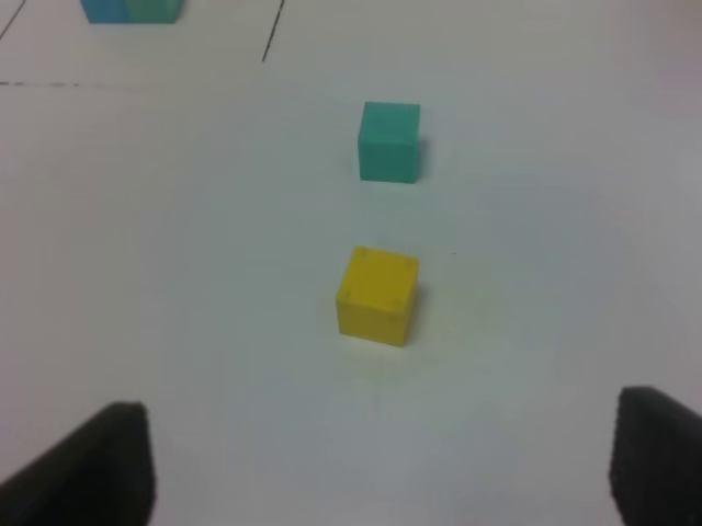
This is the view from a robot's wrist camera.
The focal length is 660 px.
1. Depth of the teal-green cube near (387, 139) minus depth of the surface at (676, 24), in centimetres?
-13.5 cm.
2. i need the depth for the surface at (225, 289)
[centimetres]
43.8 cm.
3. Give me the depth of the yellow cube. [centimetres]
38.0 cm.
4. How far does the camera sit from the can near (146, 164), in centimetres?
I don't see the can anywhere in the frame.
